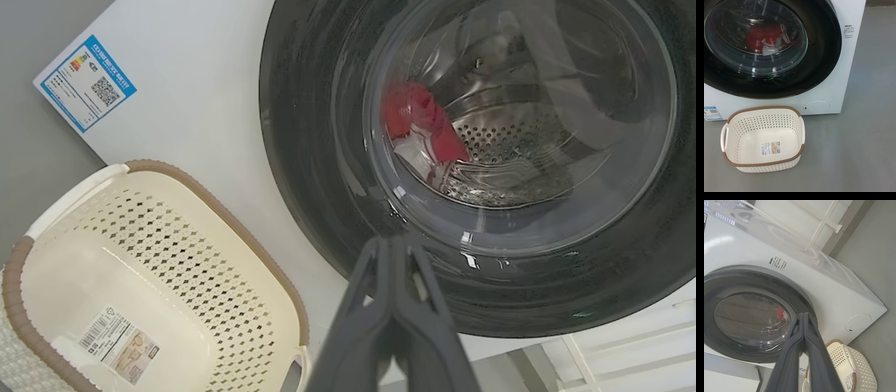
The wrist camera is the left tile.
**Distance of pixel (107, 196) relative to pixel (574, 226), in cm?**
I'd say 48.7 centimetres.

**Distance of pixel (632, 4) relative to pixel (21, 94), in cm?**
I'd say 62.3 centimetres.

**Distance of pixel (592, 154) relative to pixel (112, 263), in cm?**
I'd say 54.4 centimetres.

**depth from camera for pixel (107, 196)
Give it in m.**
Approximately 0.460 metres.

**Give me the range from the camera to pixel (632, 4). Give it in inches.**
The depth is 12.3 inches.

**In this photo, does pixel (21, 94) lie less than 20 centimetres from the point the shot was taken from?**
No

